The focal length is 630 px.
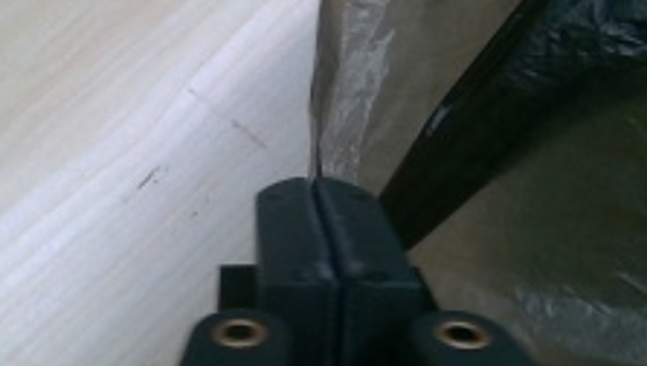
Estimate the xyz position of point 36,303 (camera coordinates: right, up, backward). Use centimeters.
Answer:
(-11.4, -4.8, -23.9)

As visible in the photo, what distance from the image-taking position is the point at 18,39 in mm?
285

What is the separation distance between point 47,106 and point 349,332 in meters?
0.236

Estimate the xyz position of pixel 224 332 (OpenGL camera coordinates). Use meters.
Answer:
(-0.012, -0.018, -0.073)

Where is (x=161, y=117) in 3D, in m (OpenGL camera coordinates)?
(-0.072, 0.029, -0.272)

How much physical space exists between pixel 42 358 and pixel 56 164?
3.23 inches

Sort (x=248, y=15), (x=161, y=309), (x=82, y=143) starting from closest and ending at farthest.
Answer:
1. (x=161, y=309)
2. (x=82, y=143)
3. (x=248, y=15)

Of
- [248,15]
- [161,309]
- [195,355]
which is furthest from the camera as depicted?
[248,15]

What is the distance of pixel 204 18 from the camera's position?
0.963 ft

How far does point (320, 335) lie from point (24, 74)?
0.821 feet

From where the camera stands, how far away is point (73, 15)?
0.954 ft

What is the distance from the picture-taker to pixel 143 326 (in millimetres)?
238

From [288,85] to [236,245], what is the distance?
0.252 ft

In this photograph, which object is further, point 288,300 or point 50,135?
point 50,135

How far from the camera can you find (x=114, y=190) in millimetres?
258

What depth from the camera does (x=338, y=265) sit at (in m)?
0.085

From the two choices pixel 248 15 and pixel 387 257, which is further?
pixel 248 15

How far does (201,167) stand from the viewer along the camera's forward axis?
26.5cm

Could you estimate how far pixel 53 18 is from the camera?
29.0 cm

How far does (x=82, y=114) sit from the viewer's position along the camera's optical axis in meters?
0.271

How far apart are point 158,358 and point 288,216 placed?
15.8 centimetres

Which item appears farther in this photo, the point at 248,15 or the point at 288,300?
the point at 248,15

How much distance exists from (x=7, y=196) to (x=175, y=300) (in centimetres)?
8.7
